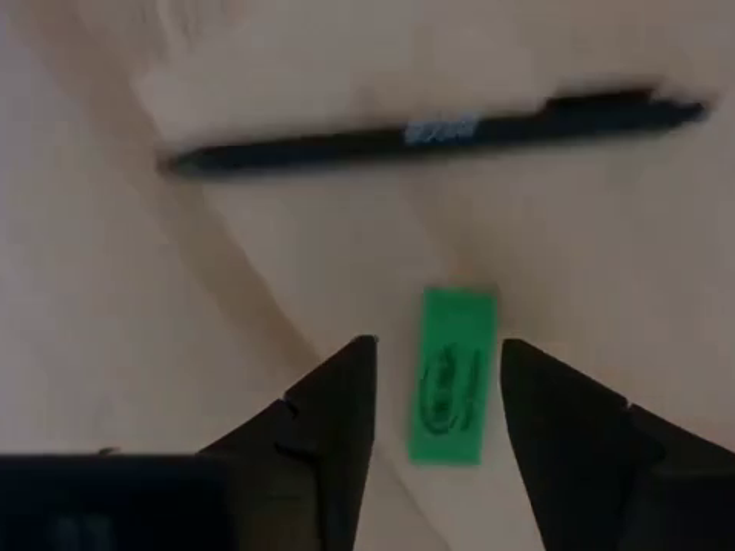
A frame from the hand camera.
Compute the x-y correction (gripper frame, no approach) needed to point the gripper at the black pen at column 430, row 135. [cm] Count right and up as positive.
-0.3, 4.6
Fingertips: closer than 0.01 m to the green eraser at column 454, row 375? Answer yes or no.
No
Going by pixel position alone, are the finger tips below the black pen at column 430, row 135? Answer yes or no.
Yes
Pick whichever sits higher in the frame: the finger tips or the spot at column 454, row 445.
The finger tips
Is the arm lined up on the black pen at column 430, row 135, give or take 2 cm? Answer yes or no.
No
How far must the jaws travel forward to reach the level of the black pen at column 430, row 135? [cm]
4.0
